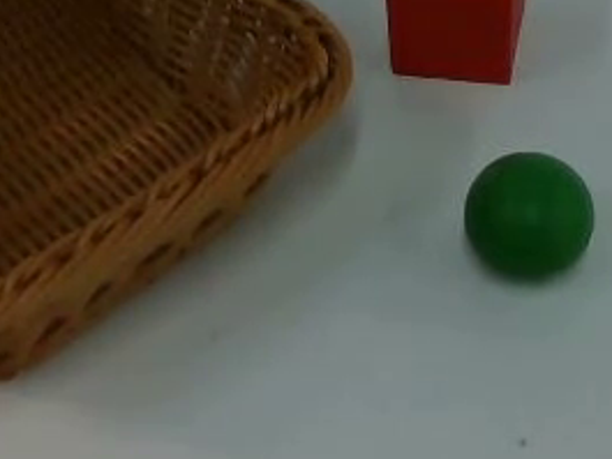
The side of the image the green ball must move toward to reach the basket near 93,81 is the left.
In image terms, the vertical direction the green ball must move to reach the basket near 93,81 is up.
